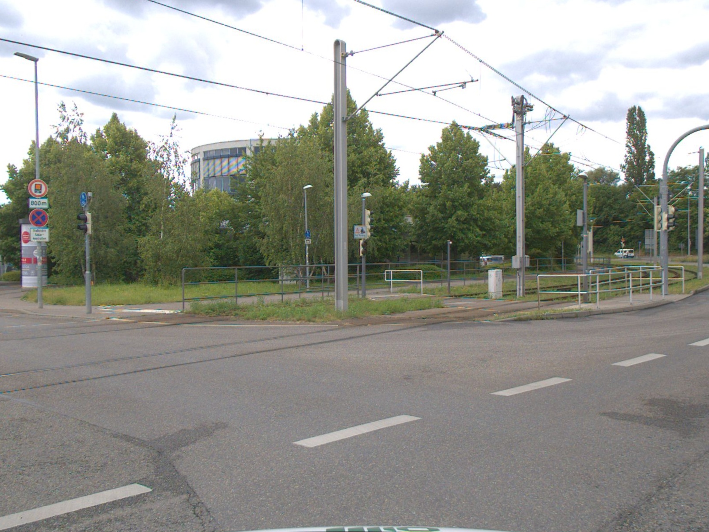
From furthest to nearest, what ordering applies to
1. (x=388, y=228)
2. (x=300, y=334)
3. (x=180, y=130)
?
(x=388, y=228) → (x=180, y=130) → (x=300, y=334)

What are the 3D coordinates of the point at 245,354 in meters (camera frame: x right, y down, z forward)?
(-1.88, 1.46, 12.32)

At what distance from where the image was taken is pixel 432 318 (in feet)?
63.1

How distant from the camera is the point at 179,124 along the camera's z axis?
117ft

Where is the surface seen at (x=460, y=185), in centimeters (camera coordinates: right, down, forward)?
(763, -550, 5167)

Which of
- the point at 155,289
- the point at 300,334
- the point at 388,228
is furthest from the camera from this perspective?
the point at 388,228

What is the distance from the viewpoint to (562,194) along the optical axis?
58.0 m

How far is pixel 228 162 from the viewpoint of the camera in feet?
224

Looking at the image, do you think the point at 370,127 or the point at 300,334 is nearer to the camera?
the point at 300,334

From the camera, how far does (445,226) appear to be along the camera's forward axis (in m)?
50.8

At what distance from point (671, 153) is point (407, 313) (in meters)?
12.7

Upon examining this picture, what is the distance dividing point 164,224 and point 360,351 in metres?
25.1

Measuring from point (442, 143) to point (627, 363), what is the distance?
44.0m

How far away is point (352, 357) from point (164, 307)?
1527cm

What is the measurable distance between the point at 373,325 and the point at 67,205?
28.4m

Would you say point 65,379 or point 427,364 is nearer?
point 65,379

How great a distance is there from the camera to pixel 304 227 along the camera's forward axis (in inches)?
1413

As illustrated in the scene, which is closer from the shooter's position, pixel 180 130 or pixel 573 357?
pixel 573 357

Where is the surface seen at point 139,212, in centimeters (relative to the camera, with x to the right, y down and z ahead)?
(-1566, -373, 5184)

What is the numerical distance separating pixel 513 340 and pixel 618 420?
663cm

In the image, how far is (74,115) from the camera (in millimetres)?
39797

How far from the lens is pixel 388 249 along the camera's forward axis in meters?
49.1

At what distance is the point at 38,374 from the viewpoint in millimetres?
10350
